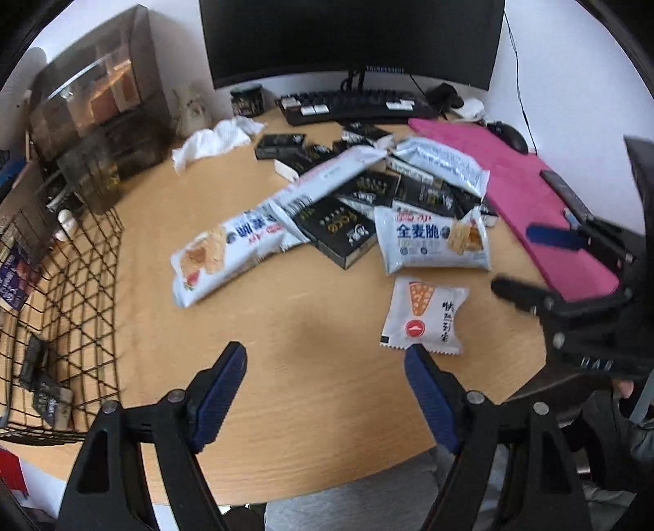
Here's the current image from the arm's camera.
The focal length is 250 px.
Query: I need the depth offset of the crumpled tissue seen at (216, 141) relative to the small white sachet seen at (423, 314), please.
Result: 143mm
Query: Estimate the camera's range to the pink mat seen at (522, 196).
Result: 267mm
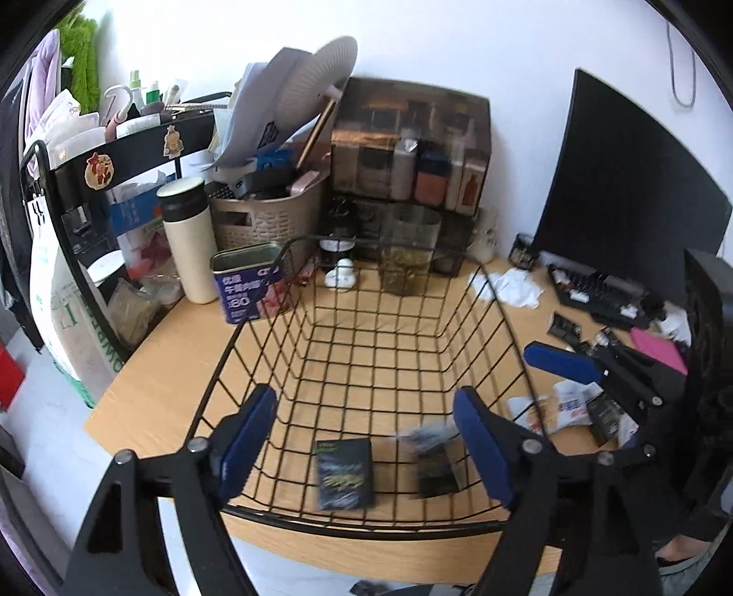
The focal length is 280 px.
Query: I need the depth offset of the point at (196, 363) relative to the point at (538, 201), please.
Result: -184mm
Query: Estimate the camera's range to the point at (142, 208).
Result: 403mm
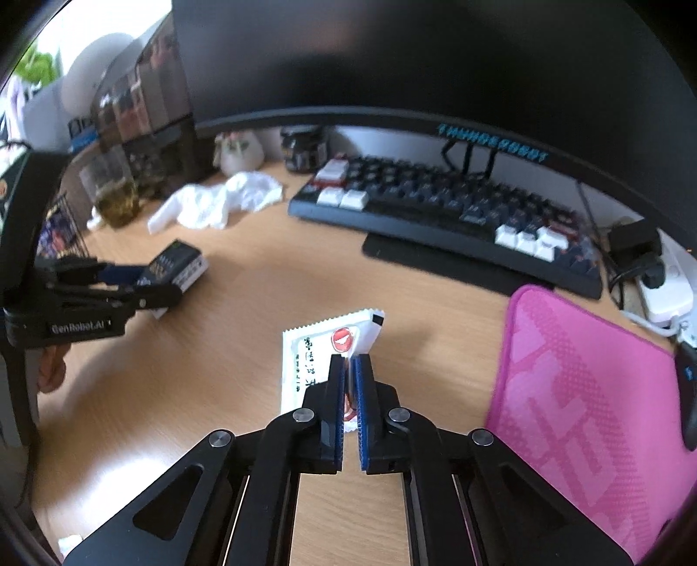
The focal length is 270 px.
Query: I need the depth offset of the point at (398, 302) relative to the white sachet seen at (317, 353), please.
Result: 45mm
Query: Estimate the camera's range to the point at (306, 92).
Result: 152mm
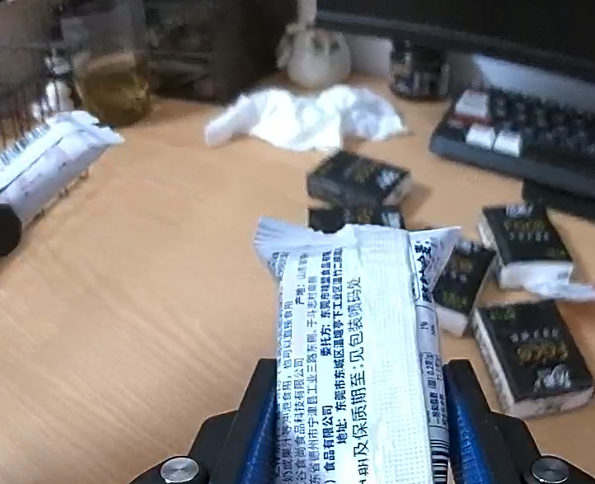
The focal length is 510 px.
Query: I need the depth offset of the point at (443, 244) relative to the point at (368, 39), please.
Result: -396mm
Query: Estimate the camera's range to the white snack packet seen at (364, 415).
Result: 95mm
